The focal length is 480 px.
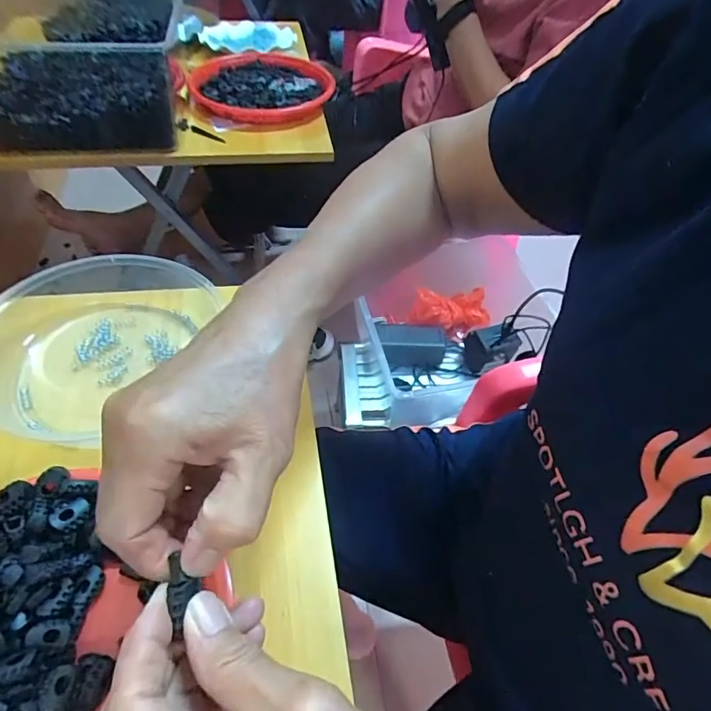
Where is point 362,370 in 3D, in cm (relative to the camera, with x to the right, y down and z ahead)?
(1.2, 2.6, 83.8)

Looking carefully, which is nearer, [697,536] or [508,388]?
[697,536]

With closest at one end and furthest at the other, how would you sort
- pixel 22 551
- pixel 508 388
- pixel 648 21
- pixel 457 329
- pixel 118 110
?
pixel 648 21 → pixel 22 551 → pixel 508 388 → pixel 118 110 → pixel 457 329

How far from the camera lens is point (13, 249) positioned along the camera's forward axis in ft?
4.16

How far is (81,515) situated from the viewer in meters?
0.29

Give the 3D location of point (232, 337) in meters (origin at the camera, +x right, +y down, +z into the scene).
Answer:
(-0.053, -0.008, 0.210)

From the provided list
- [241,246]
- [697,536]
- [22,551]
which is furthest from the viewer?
[241,246]

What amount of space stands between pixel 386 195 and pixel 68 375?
0.967 ft

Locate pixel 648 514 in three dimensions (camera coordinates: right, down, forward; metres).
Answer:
(0.121, 0.066, 0.200)

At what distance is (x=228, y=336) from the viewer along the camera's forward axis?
0.21m

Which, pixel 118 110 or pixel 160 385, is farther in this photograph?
pixel 118 110

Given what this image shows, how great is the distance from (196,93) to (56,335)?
556 mm

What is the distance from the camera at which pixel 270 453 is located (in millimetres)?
203

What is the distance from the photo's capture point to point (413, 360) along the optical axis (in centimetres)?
83.6

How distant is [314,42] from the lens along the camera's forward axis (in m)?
1.82

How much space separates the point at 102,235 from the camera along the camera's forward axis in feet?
3.49

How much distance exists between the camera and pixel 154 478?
0.18 meters

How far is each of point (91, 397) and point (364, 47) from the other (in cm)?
92.6

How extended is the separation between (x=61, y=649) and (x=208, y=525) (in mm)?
152

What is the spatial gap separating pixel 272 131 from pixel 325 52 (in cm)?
144.7

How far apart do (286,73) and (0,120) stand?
0.47 m

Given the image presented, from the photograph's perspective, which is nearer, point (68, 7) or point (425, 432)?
point (425, 432)

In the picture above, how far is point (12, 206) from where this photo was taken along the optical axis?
1.15 metres
